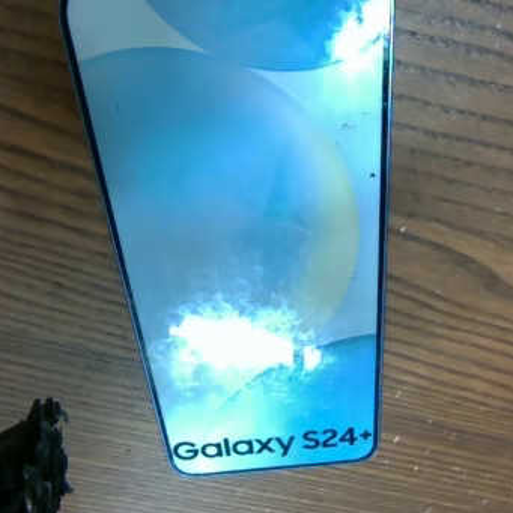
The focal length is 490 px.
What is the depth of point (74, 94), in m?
0.122
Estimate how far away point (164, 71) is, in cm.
11.4
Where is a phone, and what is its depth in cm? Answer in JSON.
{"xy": [233, 88], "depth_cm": 11.6}
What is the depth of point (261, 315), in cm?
14.6
